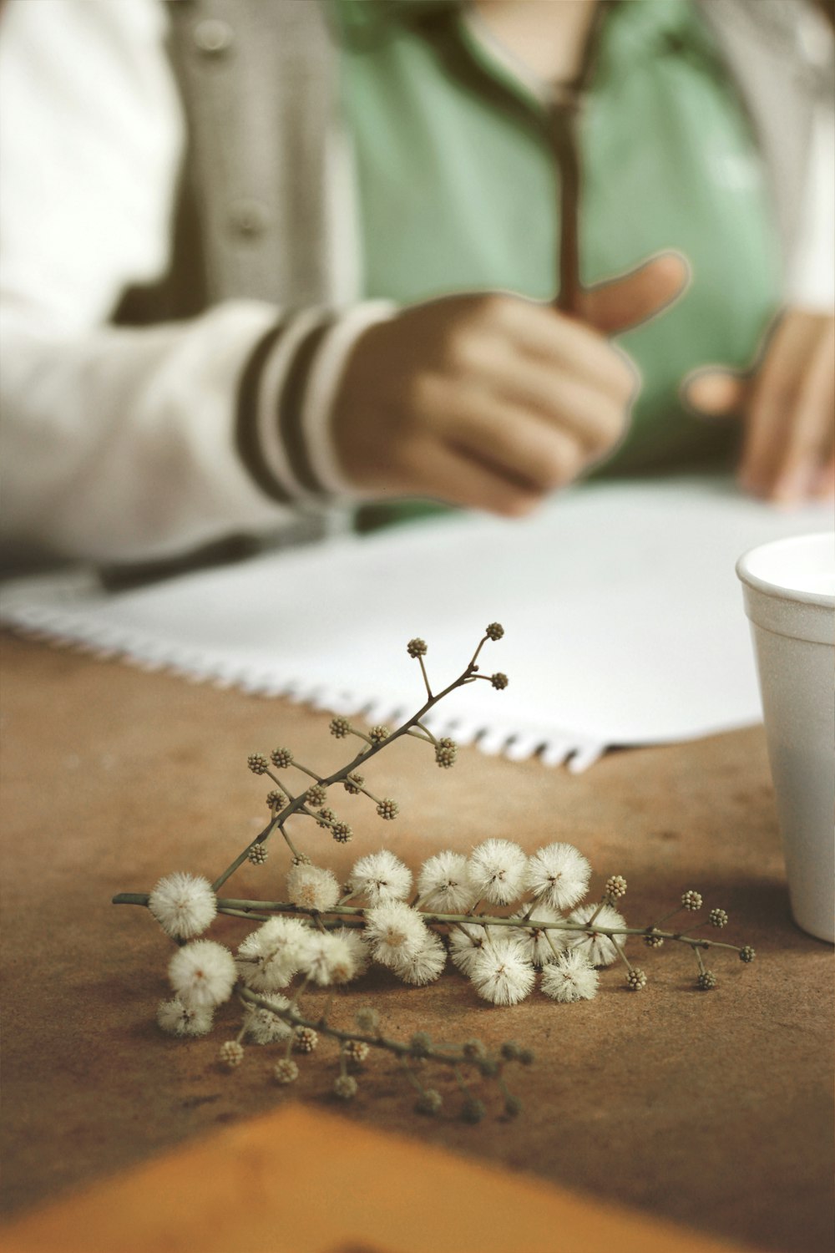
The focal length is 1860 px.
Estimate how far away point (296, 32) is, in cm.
81.4
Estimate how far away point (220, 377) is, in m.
0.701
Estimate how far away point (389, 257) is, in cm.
84.1
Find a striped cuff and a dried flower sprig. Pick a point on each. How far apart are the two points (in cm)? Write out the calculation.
Striped cuff: pixel (298, 401), depth ~ 68.5 cm
Dried flower sprig: pixel (398, 929), depth ~ 41.1 cm
Offset across the image ~ 15.4 cm
Depth offset = 68.5 - 41.1 = 27.4 cm
Straight-line distance = sqrt(offset across the image**2 + depth offset**2) = sqrt(15.4**2 + 27.4**2) = 31.4 cm
